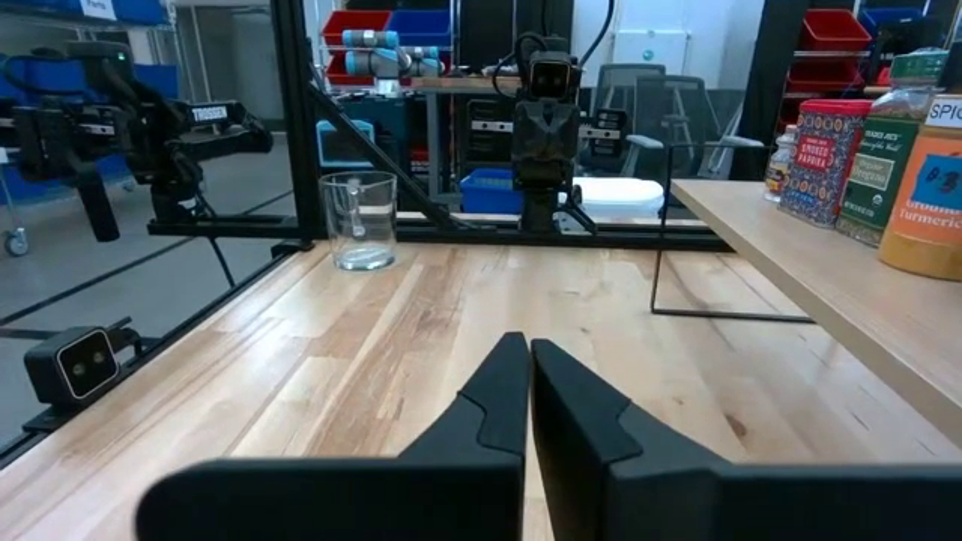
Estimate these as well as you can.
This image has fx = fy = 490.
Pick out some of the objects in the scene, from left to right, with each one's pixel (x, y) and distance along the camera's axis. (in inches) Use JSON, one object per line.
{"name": "black camera", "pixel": [74, 367], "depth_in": 14.4}
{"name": "red plastic bin", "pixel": [338, 21], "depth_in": 191.9}
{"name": "clear glass cup", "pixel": [359, 206], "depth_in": 24.7}
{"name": "blue plastic bin", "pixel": [426, 27], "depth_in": 184.1}
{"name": "gray office chair", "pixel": [671, 108], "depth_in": 131.7}
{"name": "red plastic bin", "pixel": [804, 75], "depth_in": 161.9}
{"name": "red plastic bin", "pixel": [822, 29], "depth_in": 155.4}
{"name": "green spice container", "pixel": [893, 122], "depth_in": 10.8}
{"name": "wooden shelf", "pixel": [905, 328], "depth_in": 7.7}

